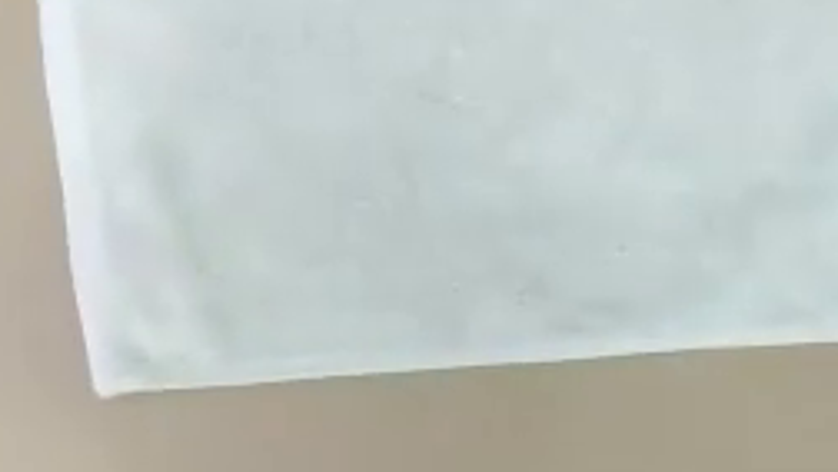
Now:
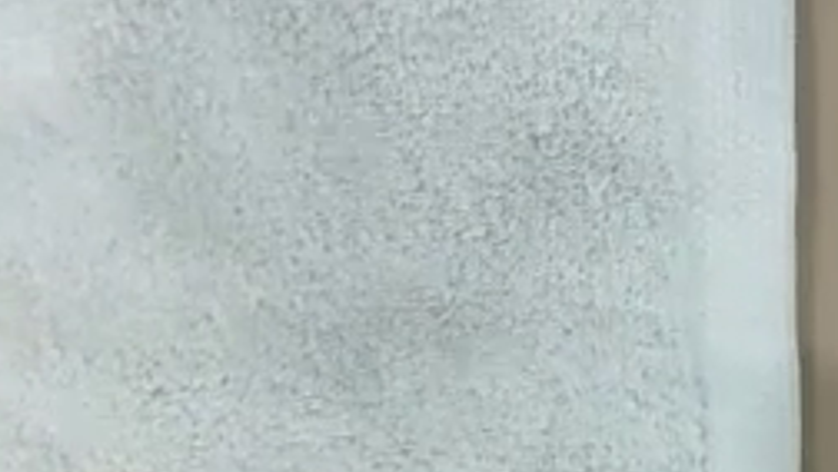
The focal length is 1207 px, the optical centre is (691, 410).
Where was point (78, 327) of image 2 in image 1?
[563, 205]
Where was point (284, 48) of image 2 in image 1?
[701, 54]
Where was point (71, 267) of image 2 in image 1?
[563, 170]
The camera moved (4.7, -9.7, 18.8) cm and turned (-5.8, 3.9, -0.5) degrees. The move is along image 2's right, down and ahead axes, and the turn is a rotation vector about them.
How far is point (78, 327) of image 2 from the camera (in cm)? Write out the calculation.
In image 1: (563, 205)
Lens distortion: too large to triangulate
Depth ≈ 21.4 cm
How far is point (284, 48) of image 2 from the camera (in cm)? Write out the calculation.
In image 1: (701, 54)
Lens distortion: too large to triangulate
Depth ≈ 19.1 cm
